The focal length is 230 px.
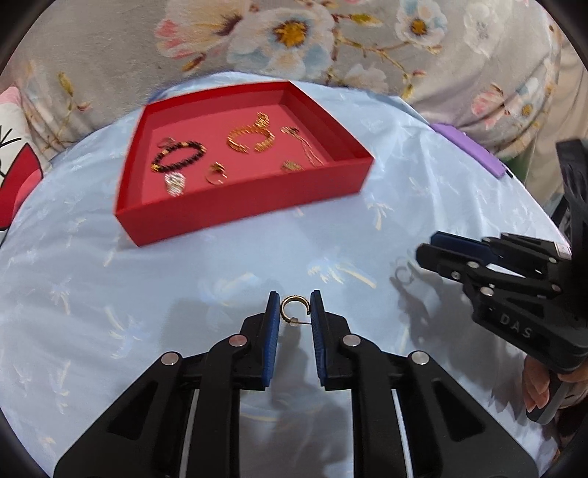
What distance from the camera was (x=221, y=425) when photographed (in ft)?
0.134

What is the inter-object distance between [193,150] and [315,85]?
303mm

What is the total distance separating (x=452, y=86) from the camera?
39.4cm

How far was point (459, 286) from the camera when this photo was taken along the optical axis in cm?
16.8

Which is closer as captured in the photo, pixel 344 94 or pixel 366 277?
pixel 366 277

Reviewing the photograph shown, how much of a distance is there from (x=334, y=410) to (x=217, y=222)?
171 millimetres

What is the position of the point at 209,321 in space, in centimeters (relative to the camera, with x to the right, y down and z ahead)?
(-5.7, 5.6, 13.8)

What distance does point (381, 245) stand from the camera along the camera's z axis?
0.195m

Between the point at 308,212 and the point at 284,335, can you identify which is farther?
the point at 308,212

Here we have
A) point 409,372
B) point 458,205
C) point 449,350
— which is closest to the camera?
point 409,372

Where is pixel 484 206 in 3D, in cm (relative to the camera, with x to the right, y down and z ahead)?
(31.0, -5.2, 26.9)

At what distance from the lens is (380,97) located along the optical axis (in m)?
0.438

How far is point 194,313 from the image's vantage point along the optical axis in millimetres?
140

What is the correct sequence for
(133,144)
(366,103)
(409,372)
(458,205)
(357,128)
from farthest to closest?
(366,103) > (357,128) > (458,205) > (133,144) > (409,372)

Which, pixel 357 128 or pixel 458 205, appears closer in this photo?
pixel 458 205

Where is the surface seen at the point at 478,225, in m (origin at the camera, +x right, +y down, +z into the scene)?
(0.249, -0.017, 0.230)

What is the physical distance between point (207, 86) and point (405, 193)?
0.393 metres

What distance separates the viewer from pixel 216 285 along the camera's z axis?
0.156 metres

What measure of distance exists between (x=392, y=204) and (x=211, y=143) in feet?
0.781

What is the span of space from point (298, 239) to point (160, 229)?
0.119m

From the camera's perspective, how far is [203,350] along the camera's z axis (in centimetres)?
12.4

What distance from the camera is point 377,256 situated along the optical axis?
0.187 m

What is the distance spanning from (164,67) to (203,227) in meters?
0.375
